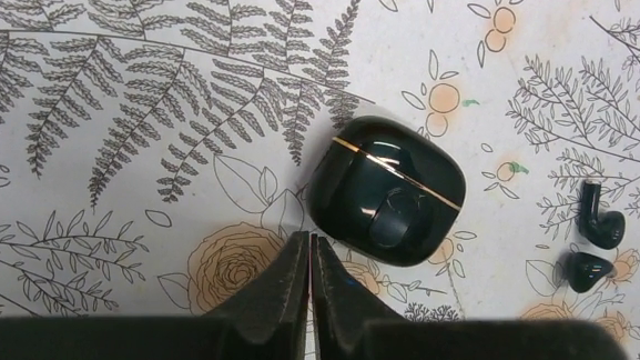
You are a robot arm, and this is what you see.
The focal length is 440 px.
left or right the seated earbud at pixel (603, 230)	right
